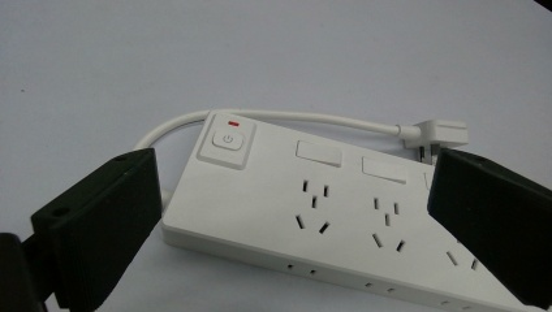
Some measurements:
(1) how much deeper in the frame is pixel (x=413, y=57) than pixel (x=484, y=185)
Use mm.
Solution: Approx. 249 millimetres.
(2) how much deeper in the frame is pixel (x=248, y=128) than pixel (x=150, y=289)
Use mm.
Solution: Approx. 40 millimetres.
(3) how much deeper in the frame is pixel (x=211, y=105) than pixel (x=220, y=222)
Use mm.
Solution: Approx. 80 millimetres.
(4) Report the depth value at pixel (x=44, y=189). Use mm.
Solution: Approx. 162 millimetres.
